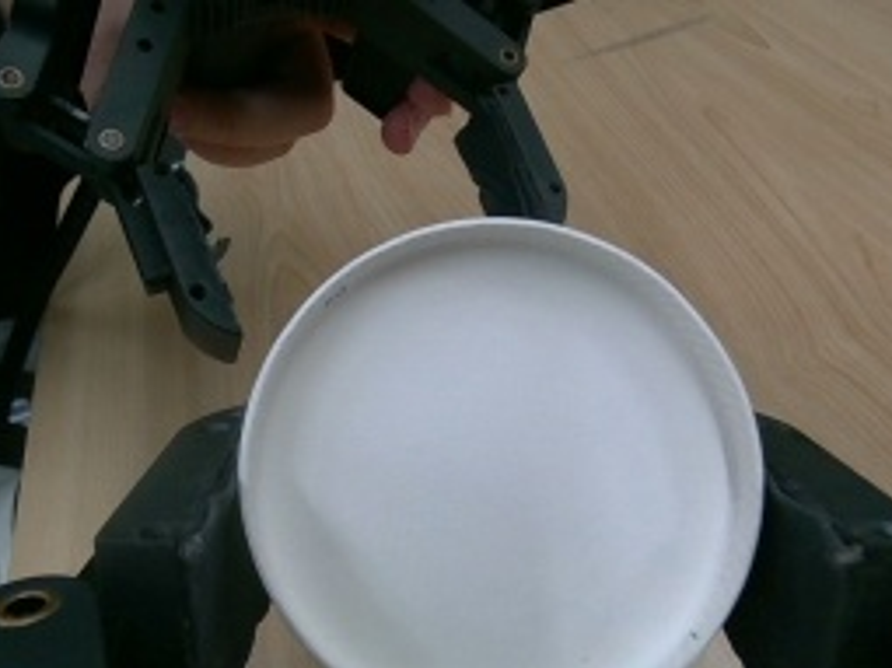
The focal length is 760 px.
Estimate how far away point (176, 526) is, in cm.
7.0
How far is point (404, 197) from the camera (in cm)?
38.5
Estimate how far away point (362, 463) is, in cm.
8.2
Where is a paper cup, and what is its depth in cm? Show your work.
Pixel: (498, 445)
Endpoints: (239, 479), (760, 479)
Apparent size = 760 − 239 = 521 px
True size ≈ 5.4 cm
Distance from the camera = focal length × true size / apparent size = 760 × 5.4 / 521 = 7.9 cm
